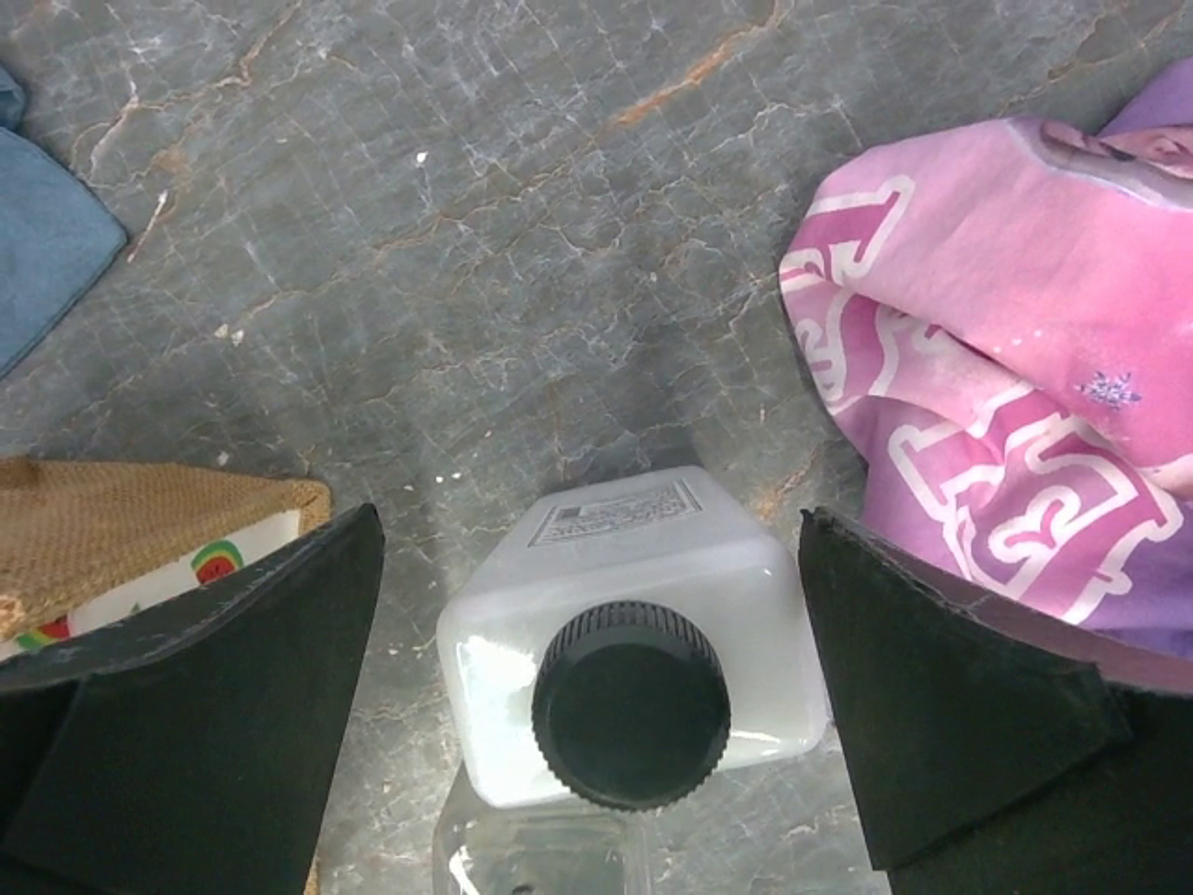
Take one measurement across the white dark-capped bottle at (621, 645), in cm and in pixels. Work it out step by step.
True size: about 7.3 cm
Opposite edges: (446, 686), (804, 604)
Size in pixels = sqrt((804 - 446)^2 + (686 - 604)^2) = 367 px
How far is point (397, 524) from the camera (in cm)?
30.8
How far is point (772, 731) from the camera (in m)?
0.142
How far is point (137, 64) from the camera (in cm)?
29.8
